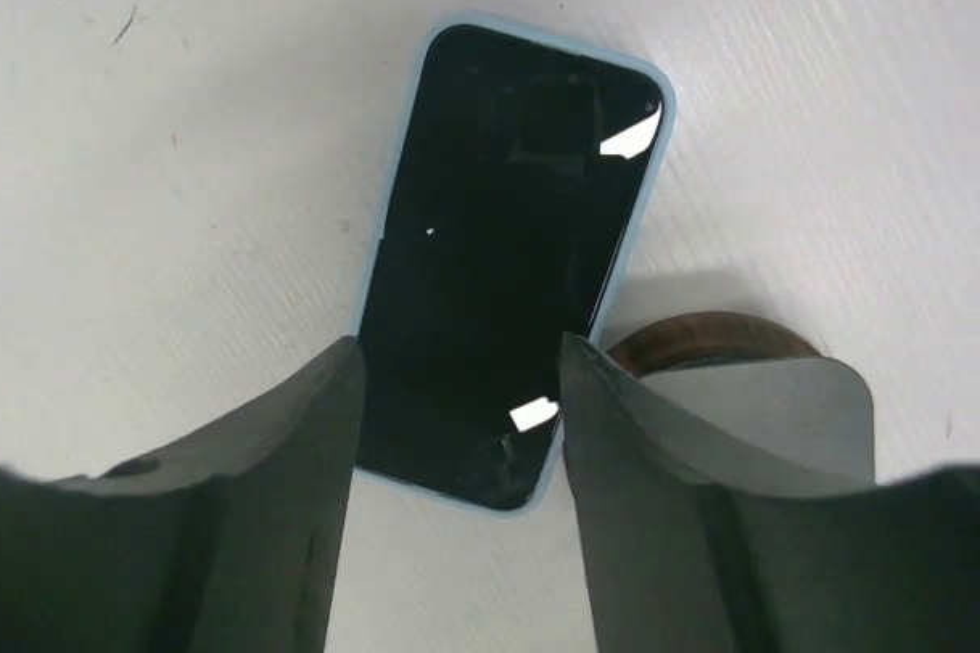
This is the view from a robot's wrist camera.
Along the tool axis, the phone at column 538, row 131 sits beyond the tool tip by 2.6 in.
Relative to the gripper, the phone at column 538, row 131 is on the right.
